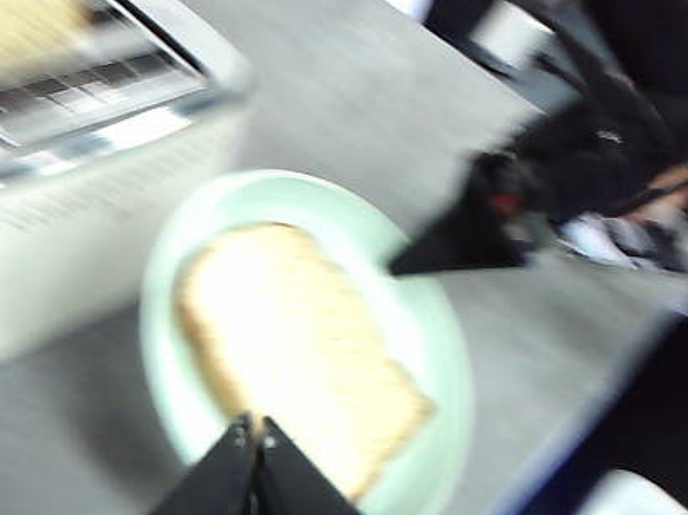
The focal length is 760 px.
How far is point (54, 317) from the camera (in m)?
0.520
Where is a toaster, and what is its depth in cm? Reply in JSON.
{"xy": [9, 210], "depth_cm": 41.3}
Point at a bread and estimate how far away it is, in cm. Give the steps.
Pixel: (284, 336)
Edge pixels: (217, 237), (374, 481)
Apparent span = sqrt((374 - 217)**2 + (481 - 237)**2) = 290 px
Actual span ~ 13.6 cm
Distance = focal length * actual span / apparent span = 760 * 13.6 / 290 = 35.6 cm
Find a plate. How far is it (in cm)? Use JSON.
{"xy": [411, 311], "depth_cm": 41.8}
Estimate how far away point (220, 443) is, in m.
0.117
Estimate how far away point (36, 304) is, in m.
0.492
